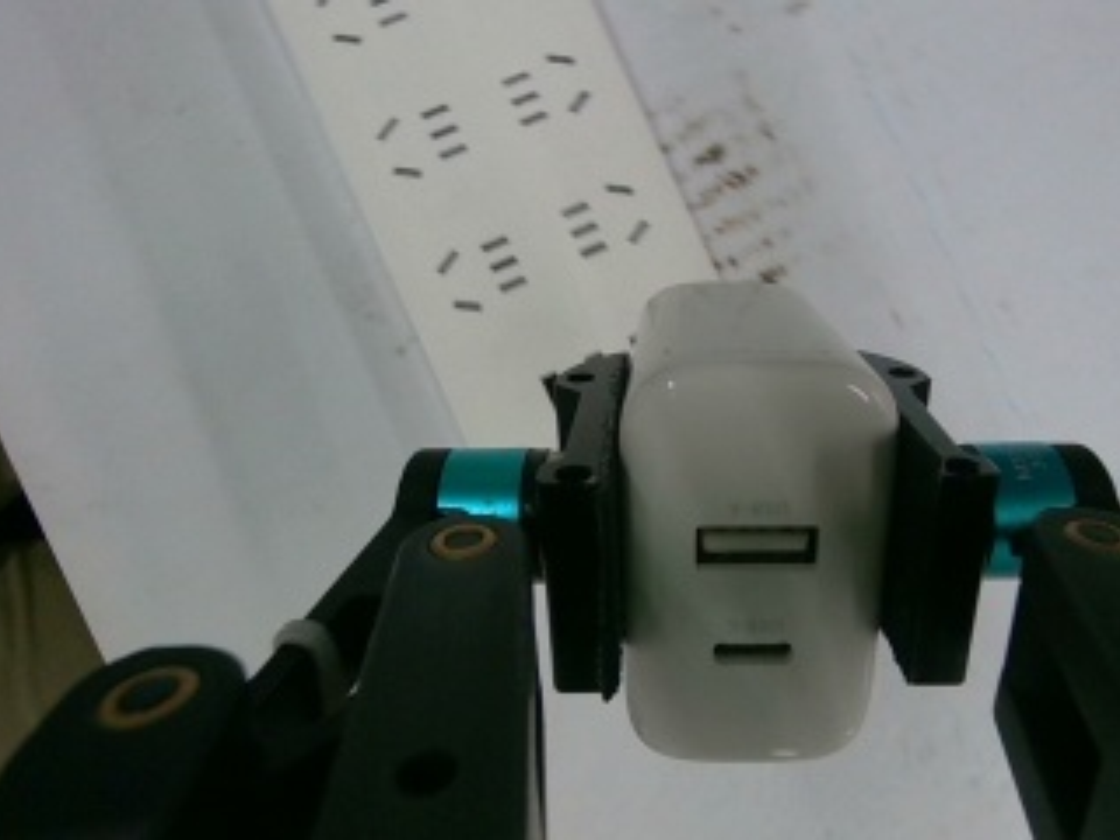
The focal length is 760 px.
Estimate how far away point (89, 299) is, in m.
0.235
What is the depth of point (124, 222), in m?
0.236
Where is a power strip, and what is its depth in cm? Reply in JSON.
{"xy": [530, 222], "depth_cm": 22.0}
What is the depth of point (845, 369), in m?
0.085
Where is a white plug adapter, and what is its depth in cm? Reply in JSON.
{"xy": [757, 418], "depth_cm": 8.4}
